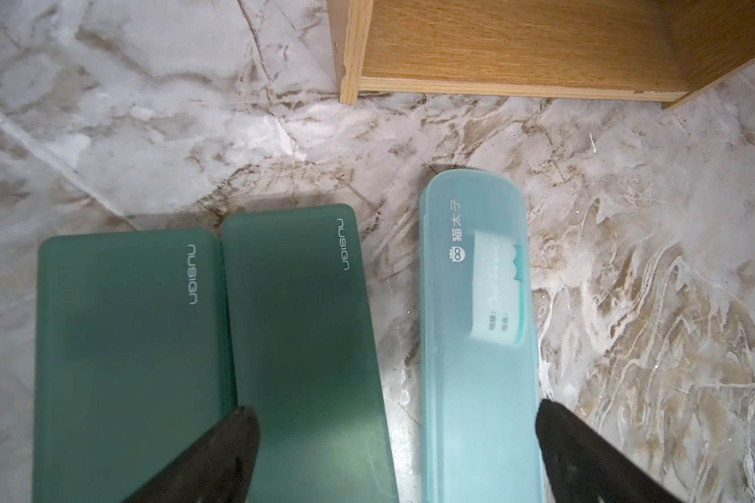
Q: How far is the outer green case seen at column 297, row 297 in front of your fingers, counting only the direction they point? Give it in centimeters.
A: 6.1 cm
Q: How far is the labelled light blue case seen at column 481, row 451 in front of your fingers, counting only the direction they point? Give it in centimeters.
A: 4.0 cm
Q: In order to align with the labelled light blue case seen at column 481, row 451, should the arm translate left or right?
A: right
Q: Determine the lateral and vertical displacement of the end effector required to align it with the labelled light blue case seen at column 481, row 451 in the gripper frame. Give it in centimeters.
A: right 4.9 cm and down 8.5 cm
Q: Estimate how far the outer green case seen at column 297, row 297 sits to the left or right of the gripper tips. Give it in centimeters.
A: left 5.1 cm
